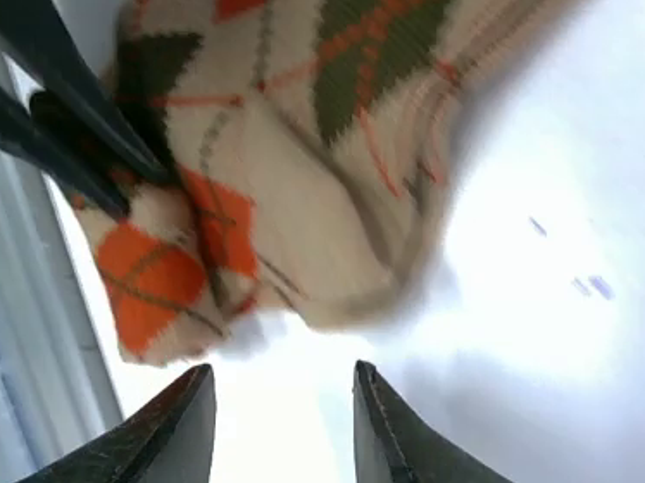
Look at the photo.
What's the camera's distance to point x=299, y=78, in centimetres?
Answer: 15.1 centimetres
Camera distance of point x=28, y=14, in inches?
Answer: 5.5 inches
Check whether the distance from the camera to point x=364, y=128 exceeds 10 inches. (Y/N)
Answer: N
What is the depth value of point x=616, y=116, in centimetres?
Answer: 12.7 centimetres
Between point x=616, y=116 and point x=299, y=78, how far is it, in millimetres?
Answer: 65 millimetres
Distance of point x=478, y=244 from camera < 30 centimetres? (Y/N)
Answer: Y
